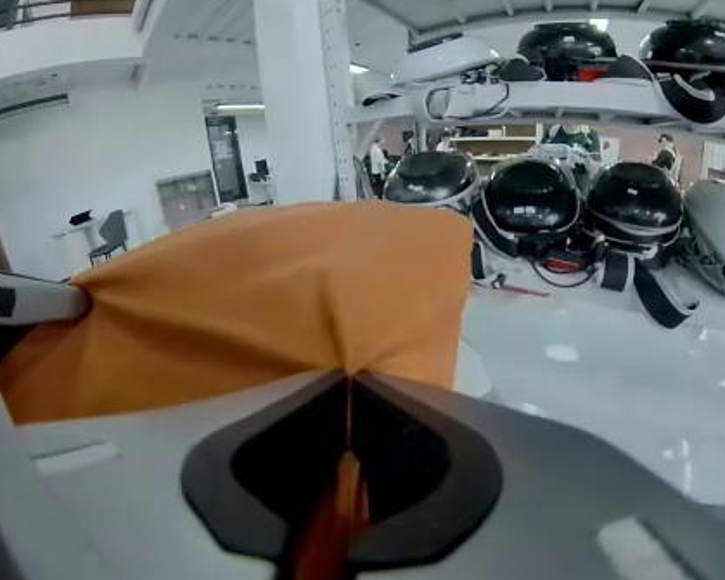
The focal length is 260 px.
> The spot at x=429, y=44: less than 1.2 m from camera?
Yep.
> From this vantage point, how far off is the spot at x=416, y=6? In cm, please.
The spot at x=416, y=6 is at a depth of 59.7 cm.
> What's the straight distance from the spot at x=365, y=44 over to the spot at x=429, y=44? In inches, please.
The real-world distance between the spot at x=365, y=44 and the spot at x=429, y=44 is approximately 129.1 in.
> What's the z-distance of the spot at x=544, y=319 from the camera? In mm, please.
The estimated depth of the spot at x=544, y=319 from the camera is 761 mm.
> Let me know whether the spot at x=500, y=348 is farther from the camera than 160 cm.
Nope.
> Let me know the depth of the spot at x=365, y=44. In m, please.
In camera coordinates, the spot at x=365, y=44 has a depth of 2.532 m.
